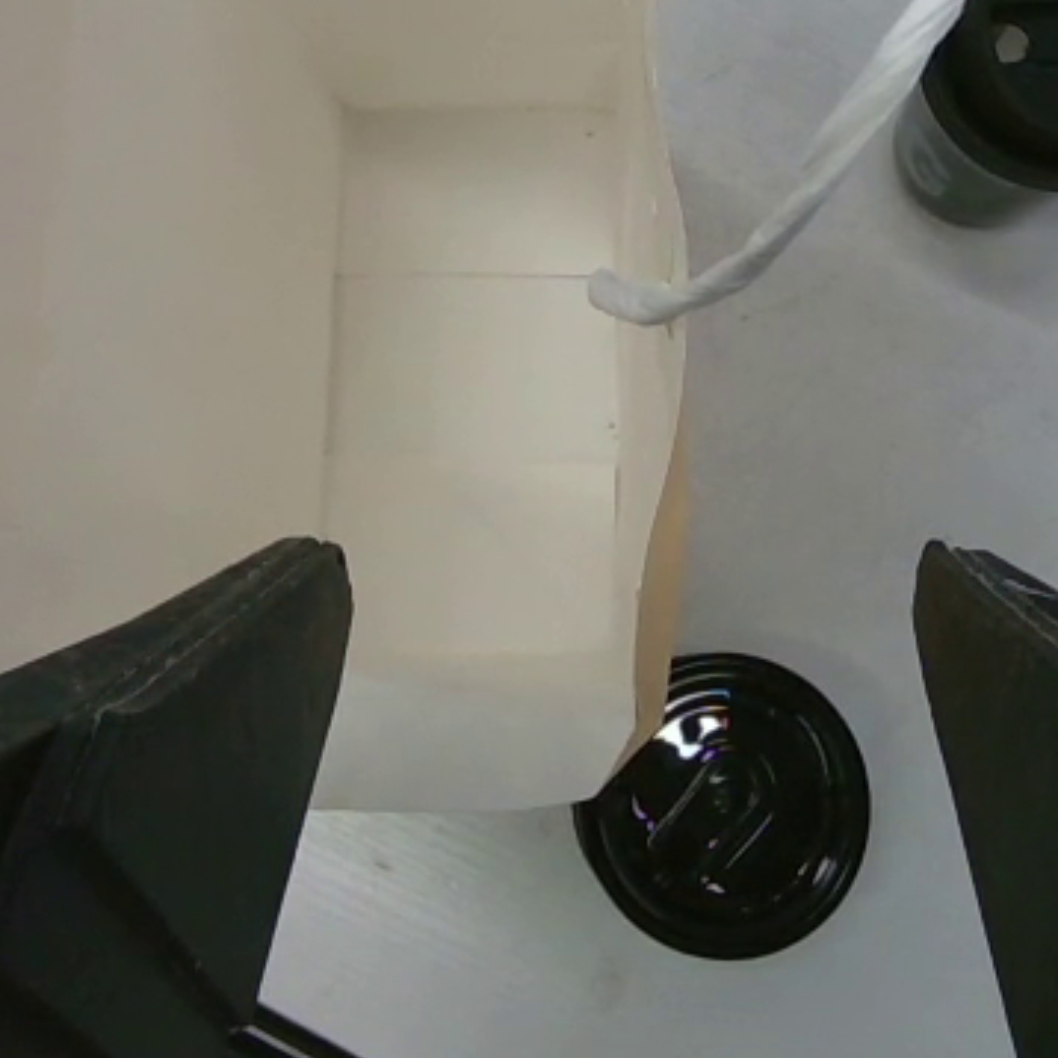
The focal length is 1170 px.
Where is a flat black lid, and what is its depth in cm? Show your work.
Position in the image: (719, 802)
Edge pixels: (650, 936), (819, 693)
Apparent size = sqrt((819 - 650)^2 + (936 - 693)^2) = 296 px
Actual size ≈ 9.1 cm
Depth = focal length * actual size / apparent size = 1170 * 9.1 / 296 = 36.0 cm
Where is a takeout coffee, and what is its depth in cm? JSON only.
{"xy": [1053, 72], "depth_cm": 35.6}
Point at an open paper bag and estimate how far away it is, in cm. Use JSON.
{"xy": [285, 246], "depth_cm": 37.0}
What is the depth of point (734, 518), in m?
0.429
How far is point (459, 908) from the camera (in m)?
0.396
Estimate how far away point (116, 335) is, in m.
0.248
